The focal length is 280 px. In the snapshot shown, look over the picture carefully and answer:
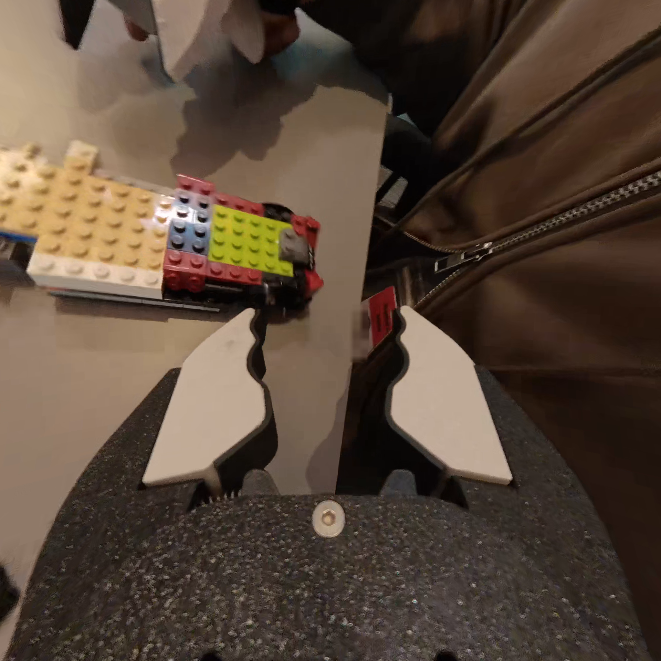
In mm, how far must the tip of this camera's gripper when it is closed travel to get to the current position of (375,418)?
83

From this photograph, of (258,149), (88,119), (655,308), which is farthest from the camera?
(258,149)

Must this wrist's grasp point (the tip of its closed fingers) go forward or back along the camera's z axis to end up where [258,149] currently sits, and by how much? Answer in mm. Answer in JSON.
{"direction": "forward", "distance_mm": 42}

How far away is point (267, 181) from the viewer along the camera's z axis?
182 millimetres

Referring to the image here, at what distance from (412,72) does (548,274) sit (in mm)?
232

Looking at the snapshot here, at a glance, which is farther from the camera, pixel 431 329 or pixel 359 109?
pixel 359 109

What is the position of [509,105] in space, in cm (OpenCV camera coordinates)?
(11.0, -13.9, 17.0)

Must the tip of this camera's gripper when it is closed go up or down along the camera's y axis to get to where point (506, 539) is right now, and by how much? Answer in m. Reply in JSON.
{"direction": "down", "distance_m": 0.046}

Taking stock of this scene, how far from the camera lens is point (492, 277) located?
6.10 inches

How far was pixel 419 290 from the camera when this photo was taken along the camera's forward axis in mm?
202

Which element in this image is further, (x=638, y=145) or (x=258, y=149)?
(x=258, y=149)

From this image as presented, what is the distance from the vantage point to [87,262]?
0.10 metres

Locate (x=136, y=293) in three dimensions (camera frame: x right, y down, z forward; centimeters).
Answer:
(-8.0, -1.5, 11.4)

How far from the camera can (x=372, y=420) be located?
0.18 meters

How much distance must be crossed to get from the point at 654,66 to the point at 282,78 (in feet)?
0.71

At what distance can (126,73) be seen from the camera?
0.524ft

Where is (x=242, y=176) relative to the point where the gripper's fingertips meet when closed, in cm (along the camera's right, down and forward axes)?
(-5.5, -8.7, 3.1)

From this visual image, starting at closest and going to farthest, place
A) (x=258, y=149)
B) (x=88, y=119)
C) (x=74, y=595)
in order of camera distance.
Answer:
(x=74, y=595)
(x=88, y=119)
(x=258, y=149)

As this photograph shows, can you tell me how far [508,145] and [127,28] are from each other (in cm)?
22.7

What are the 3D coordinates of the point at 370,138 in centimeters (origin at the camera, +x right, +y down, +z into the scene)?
(3.5, -16.7, 24.1)

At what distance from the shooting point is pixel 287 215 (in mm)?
152

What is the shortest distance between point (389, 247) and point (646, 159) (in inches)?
5.40

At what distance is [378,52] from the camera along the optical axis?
0.773 ft

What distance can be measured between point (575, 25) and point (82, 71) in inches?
10.29

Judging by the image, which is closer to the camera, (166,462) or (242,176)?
(166,462)

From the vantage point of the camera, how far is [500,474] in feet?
0.20

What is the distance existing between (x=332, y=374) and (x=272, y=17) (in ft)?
0.79
